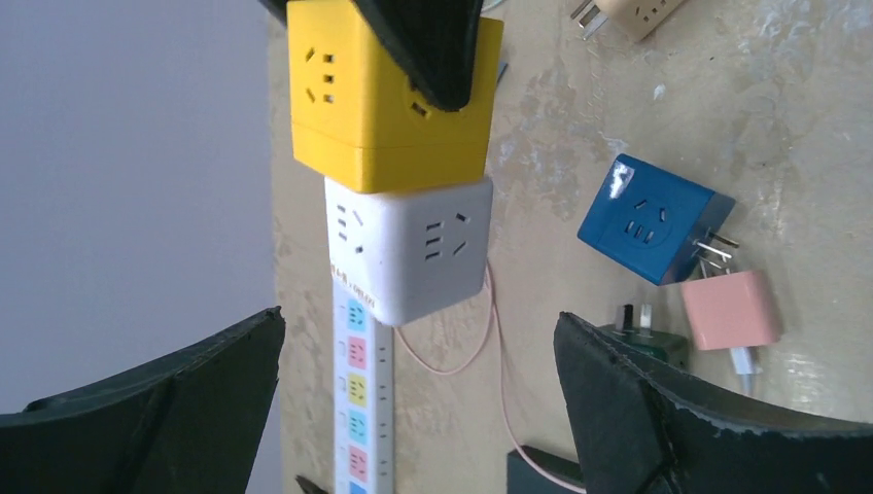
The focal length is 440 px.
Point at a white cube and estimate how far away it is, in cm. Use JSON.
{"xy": [407, 247], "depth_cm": 16.5}
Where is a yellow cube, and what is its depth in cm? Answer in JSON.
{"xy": [386, 98], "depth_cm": 13.6}
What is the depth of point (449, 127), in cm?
15.6
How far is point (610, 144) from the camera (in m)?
0.327
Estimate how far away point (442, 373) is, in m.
0.444
